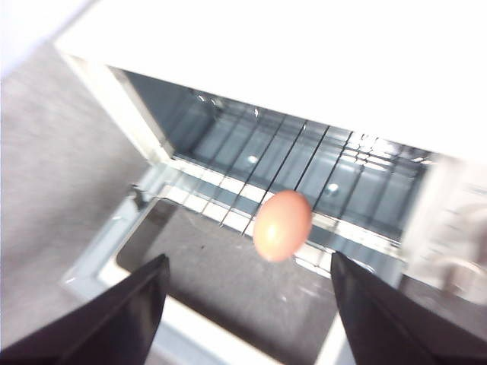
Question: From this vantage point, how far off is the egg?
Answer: around 27.7cm

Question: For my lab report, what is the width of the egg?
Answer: around 5.9cm

